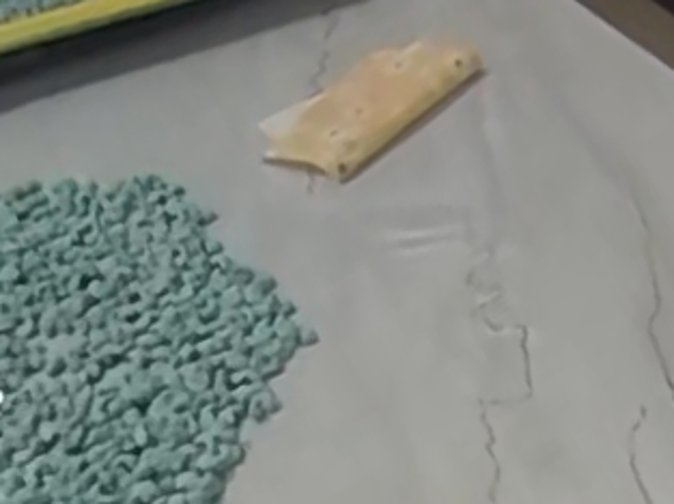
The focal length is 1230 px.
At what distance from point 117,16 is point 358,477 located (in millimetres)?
206

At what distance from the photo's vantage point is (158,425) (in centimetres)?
29.2

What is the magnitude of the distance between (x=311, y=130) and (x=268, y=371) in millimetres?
96

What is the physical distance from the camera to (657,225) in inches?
13.01

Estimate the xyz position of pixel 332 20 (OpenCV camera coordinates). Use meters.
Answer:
(-0.001, -0.081, 0.431)

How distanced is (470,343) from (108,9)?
0.19 meters

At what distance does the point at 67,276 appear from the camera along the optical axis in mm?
339

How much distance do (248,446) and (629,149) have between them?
143mm

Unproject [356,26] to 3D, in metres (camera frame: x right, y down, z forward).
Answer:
(0.007, -0.078, 0.427)

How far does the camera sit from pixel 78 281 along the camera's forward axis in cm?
33.7

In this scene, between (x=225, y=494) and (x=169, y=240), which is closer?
(x=225, y=494)

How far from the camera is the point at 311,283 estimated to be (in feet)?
1.07

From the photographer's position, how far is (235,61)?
42.4cm

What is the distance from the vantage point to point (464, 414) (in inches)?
11.29

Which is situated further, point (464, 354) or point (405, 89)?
point (405, 89)

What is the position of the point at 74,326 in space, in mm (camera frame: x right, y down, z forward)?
(-67, 19, 325)

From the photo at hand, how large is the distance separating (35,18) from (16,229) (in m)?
0.09

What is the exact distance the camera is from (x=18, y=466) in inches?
11.45

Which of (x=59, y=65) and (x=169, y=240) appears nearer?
(x=169, y=240)

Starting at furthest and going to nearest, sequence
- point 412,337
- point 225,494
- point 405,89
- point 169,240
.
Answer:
point 405,89 > point 169,240 > point 412,337 > point 225,494

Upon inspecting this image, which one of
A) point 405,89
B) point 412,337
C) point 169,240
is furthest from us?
point 405,89

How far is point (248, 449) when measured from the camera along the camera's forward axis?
11.33 inches

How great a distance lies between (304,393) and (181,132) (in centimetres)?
12.3
